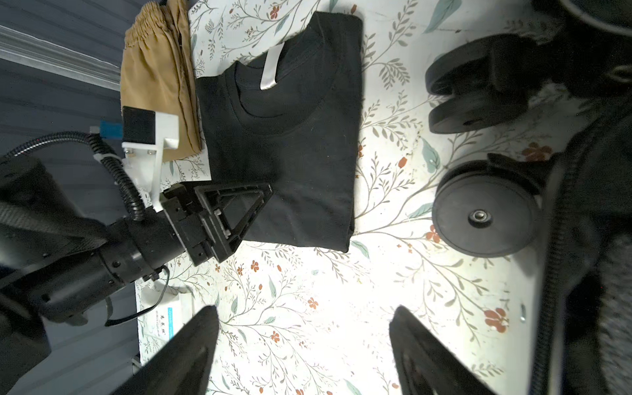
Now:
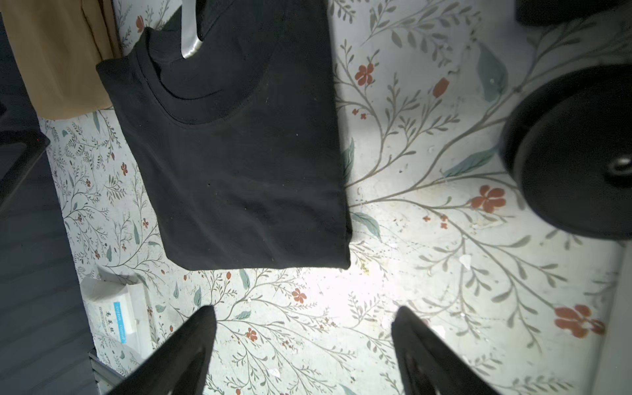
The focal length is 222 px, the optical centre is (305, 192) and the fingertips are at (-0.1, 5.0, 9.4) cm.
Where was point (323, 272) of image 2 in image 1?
[331, 283]
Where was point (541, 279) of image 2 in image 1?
[473, 289]
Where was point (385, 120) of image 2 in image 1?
[370, 180]
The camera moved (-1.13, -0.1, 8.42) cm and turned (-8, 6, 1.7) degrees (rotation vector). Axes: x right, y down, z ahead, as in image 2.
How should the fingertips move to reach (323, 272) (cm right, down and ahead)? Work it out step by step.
In image 1: (331, 283)
Lens distortion: small, but non-square pixels can throw off triangulation
Estimated depth ≈ 19.2 cm
Right of the camera ≈ 1.6 cm
Down from the camera ≈ 6.5 cm
Offset = (right, down, depth) - fingertips = (1.6, 6.5, 19.2) - (-0.1, 5.0, 9.4) = (1.7, 1.5, 9.8) cm
Would the fingertips close on that exact spot? no
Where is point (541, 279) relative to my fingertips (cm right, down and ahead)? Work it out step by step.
In image 1: (473, 289)
Lens distortion: small
Corrected for the turn = (473, 289) rotated by (8, -6, -1.7) degrees = (435, 245)
Shift in x = 435 - 541 = -106 px
Pixels from centre = 435 - 305 = 130 px
Depth = (focal length * move right - pixels from centre * move ahead) / shift = (222 * (-1.13) - 130 * 8.42) / (-106) = (-250.86 - 1094.6) / (-106) = -1345.46 / (-106) = 12.7 cm
Right of the camera ≈ 13.6 cm
Down from the camera ≈ 4.6 cm
Offset = (right, down, depth) - fingertips = (13.6, 4.6, 12.7) - (-0.1, 5.0, 9.4) = (13.7, -0.4, 3.3) cm
Would the fingertips close on that exact spot? no
